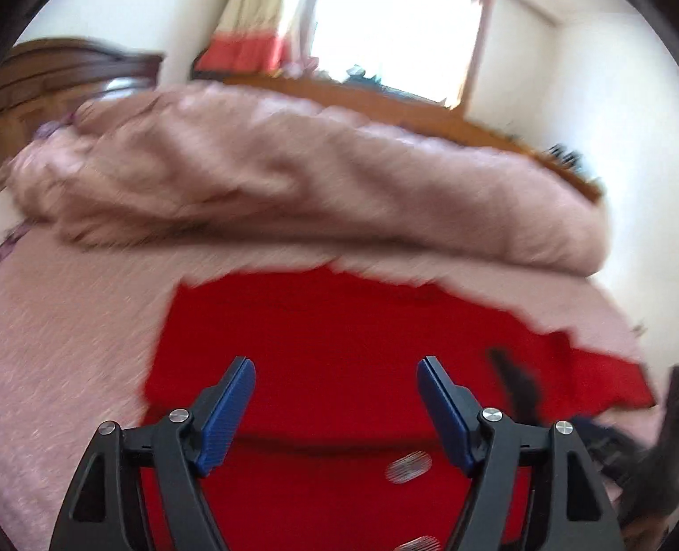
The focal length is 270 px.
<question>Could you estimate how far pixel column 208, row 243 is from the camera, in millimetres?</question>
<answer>332 mm</answer>
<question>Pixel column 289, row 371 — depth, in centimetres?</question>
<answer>21.4 cm</answer>
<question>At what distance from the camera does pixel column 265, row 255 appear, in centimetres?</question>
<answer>33.7 cm</answer>
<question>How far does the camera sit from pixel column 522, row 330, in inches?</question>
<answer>12.2 in</answer>
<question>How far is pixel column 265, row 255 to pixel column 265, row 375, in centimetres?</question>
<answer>17.6 cm</answer>
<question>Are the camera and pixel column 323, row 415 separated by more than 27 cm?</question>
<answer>no</answer>
